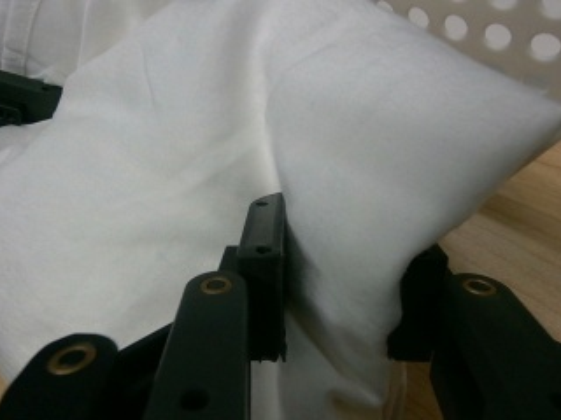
Input: Camera distance of the pillow at <337, 217>? Round it.
Output: 0.09 meters
Input: I want to know how far pixel <149, 88> is from the camera. Round it.
Output: 0.14 meters
Input: Along the camera's depth axis, how much farther is pixel <142, 294> than pixel <507, 301>? Round it.
Output: 0.05 meters
Input: I need to know: is pixel <372, 125> over 0.2 meters from the camera? Answer yes or no.
Output: no
Input: depth of pixel <547, 244>
Round it.
Output: 0.12 meters
